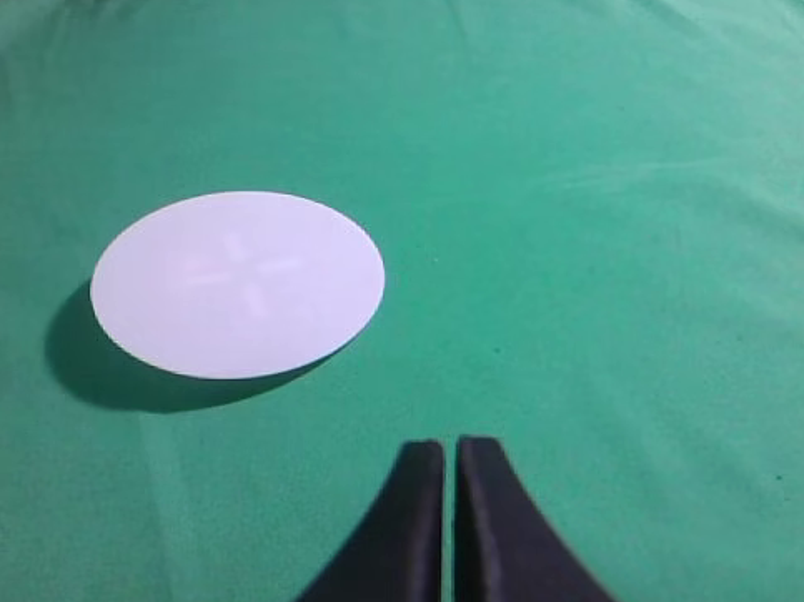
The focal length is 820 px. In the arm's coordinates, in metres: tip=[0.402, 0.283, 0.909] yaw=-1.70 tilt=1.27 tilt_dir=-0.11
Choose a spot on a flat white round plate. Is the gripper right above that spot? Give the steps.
Flat white round plate: pixel (238, 283)
Going straight down, the gripper lands: below the image
Gap right in the image ≈ -0.092 m
Gap up in the image ≈ 0.189 m
Image right, in the arm's axes = (cos(yaw), sin(yaw)) = (cos(-1.70), sin(-1.70)) = (-0.129, -0.992)
Image up, in the arm's axes = (-sin(yaw), cos(yaw)) = (0.992, -0.129)
Move = gap right × image right + gap up × image up = -0.092 × (-0.129, -0.992) + 0.189 × (0.992, -0.129) = (0.199, 0.067) m
New position = tip + move = (0.402, 0.283) + (0.199, 0.067) = (0.601, 0.350) m
Distance to move = √(0.199² + 0.067²) = 0.210 m
Lined up (within 0.02 m)? 0.210 ≥ 0.02, so no
